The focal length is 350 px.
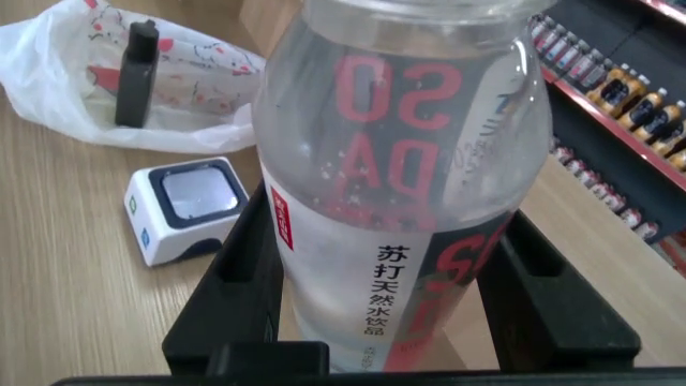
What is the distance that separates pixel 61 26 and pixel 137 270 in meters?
0.307

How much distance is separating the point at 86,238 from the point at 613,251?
0.490 metres

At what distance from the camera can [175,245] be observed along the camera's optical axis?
35.9 cm

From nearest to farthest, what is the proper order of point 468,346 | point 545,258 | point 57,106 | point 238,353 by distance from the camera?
point 238,353
point 545,258
point 57,106
point 468,346

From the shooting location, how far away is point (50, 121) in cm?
39.5

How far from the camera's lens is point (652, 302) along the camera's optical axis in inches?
9.92

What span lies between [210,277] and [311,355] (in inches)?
1.30

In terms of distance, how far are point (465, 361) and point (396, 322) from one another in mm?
459

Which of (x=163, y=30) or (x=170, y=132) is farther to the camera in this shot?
(x=163, y=30)

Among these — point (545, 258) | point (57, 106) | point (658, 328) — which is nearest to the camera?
point (545, 258)

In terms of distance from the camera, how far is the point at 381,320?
0.092 m

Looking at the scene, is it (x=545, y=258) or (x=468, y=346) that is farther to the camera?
(x=468, y=346)

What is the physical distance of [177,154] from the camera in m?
0.489

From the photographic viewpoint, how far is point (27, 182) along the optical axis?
0.365m

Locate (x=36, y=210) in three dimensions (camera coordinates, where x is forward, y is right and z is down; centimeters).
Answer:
(35.0, -31.0, 1.9)

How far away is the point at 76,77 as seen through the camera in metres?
0.458

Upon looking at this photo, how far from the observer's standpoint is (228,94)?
1.944ft

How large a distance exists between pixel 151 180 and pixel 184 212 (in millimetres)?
53

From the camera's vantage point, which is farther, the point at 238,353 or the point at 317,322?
the point at 317,322

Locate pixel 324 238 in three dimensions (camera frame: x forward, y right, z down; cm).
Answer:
(7.5, -0.4, 1.0)

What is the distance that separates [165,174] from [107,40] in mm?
256

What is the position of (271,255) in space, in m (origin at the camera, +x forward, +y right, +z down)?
(0.093, -0.019, 0.017)

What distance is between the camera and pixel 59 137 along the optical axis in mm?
418
